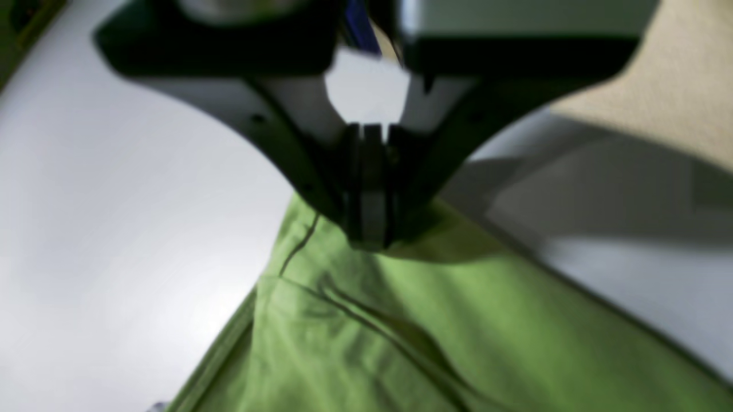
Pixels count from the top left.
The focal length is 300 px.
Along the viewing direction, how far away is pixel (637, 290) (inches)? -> 3.2 in
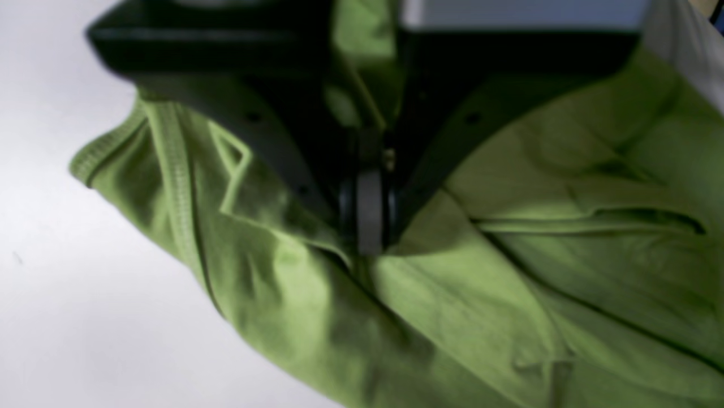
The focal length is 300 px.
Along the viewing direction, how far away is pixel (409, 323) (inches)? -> 4.7 in
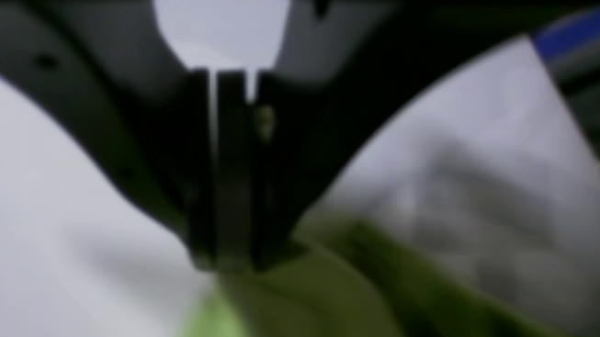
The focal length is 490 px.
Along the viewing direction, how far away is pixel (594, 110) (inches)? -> 11.4 in
